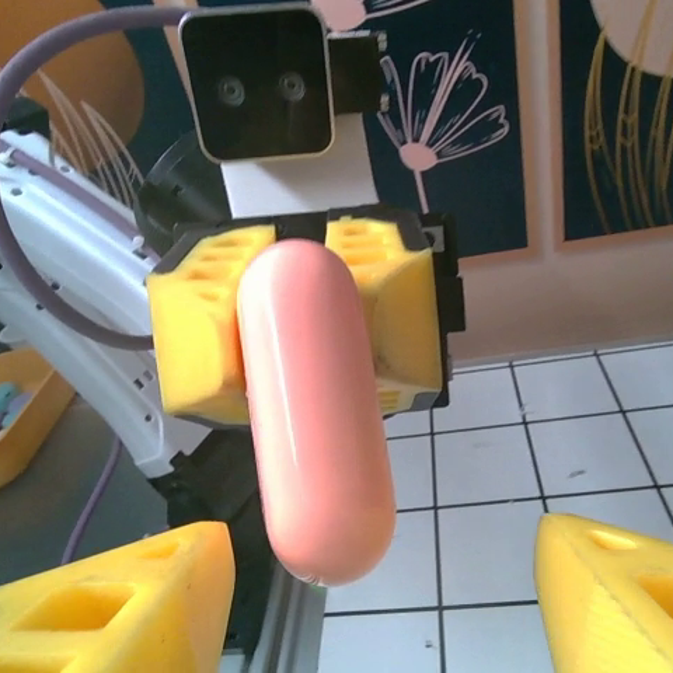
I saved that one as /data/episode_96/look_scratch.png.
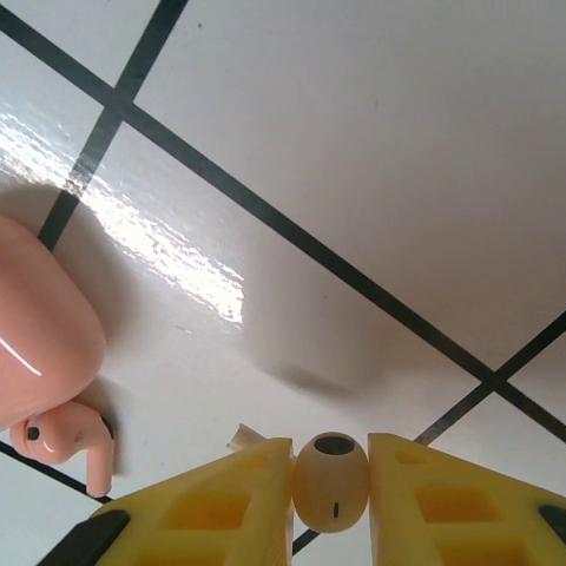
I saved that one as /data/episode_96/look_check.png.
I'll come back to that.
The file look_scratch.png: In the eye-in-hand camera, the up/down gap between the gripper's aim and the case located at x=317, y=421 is 0.024m up.
